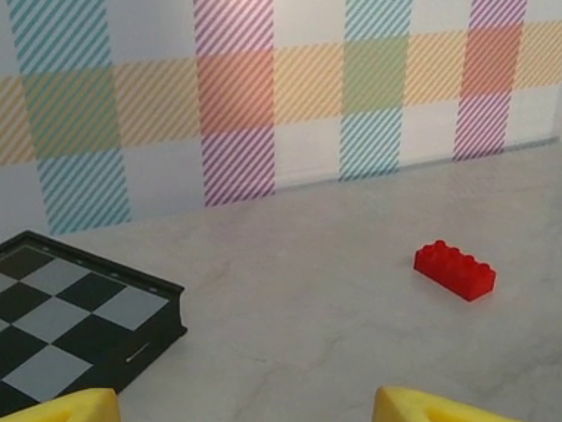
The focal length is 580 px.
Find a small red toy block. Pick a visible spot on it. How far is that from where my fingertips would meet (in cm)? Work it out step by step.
Where the fingertips would meet: at (246, 420), depth ≈ 9.3 cm
Small red toy block: at (444, 264), depth ≈ 51.0 cm
Forward = object depth − fingertip depth = 51.0 − 9.3 = 41.7 cm
Right of the fingertips ≈ 17.9 cm
Down from the fingertips ≈ 2.1 cm
Distance = √(forward² + right² + down²) = √(41.7² + 17.9² + 2.1²) = 45.4 cm
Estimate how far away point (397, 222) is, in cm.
61.7
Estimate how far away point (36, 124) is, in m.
0.57
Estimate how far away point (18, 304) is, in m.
0.43
